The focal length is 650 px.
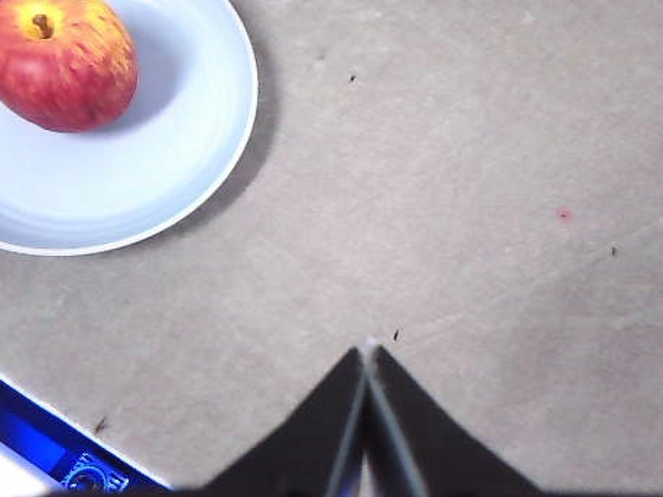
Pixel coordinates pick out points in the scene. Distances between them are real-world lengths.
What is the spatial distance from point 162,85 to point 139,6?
56 mm

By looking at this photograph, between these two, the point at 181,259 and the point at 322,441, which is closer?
the point at 322,441

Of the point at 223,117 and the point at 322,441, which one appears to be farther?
the point at 223,117

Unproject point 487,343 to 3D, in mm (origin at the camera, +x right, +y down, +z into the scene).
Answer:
(91, 56, 378)

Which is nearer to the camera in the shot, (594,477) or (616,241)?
(594,477)

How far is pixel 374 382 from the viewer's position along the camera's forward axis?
111 millimetres

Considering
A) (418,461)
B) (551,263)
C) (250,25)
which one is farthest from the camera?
(250,25)

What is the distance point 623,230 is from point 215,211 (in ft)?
0.828

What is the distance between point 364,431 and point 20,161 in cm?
33.1

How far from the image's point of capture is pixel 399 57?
0.421m

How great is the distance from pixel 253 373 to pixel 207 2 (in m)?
0.225

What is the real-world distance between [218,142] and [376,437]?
0.992ft

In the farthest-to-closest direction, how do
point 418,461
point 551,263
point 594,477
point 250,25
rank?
1. point 250,25
2. point 551,263
3. point 594,477
4. point 418,461

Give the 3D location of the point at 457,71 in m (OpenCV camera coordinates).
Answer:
(0.082, -0.116, 0.421)

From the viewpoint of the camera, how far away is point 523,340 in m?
0.380

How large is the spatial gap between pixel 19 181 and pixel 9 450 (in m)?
0.143

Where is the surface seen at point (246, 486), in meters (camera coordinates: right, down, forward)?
(-0.010, 0.028, 0.078)

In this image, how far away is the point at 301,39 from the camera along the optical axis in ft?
1.374

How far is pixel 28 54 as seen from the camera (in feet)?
1.040

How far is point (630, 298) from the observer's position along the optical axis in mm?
392

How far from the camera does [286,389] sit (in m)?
0.362

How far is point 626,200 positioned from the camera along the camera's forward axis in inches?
16.04

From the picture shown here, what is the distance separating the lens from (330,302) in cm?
37.7
